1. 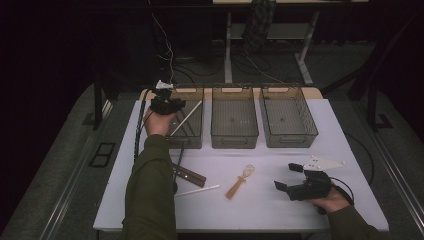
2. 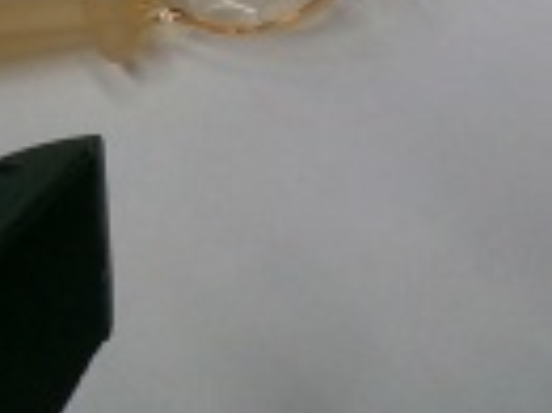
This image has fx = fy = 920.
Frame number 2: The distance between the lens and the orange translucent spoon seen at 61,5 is 19.6cm.
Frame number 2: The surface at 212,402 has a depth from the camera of 14.9cm.
